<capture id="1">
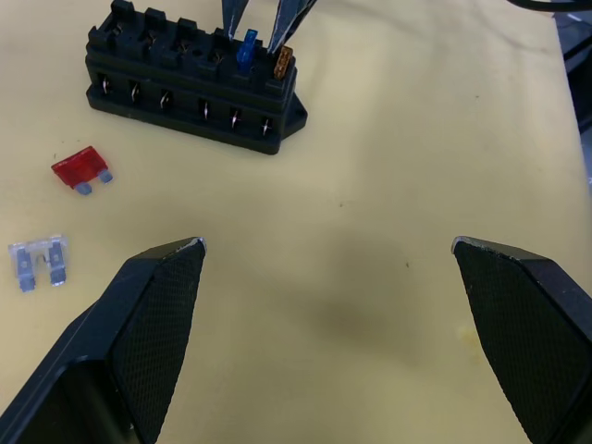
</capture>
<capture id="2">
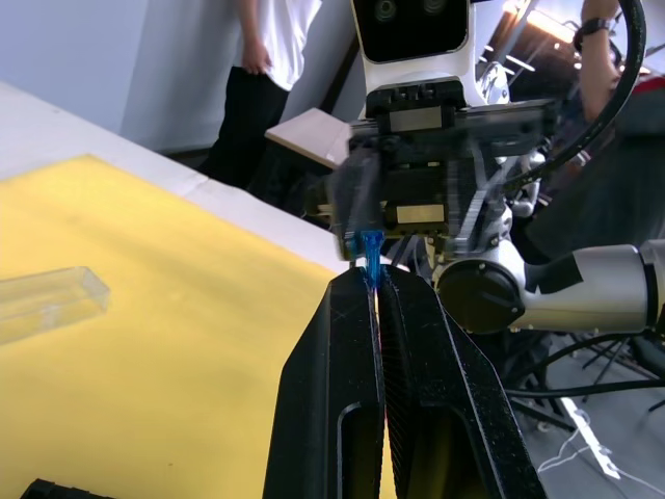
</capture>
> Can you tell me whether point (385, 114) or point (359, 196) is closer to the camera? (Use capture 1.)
point (359, 196)
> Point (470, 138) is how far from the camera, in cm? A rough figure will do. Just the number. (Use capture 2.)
15
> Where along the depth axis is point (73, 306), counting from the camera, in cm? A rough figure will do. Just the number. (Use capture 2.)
33
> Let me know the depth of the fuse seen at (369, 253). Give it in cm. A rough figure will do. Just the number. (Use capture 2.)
10
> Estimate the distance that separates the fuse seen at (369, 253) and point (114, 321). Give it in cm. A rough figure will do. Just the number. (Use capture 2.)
30
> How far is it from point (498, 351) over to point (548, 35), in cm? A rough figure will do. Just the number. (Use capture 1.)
32
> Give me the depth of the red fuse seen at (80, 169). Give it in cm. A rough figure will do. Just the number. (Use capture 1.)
16
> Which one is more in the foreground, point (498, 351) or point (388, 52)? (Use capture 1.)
point (498, 351)
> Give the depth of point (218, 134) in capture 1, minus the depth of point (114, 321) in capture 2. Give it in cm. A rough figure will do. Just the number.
-15
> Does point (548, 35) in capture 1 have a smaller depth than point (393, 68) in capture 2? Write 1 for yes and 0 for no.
0
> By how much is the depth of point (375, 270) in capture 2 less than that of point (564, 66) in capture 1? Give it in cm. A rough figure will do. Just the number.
19
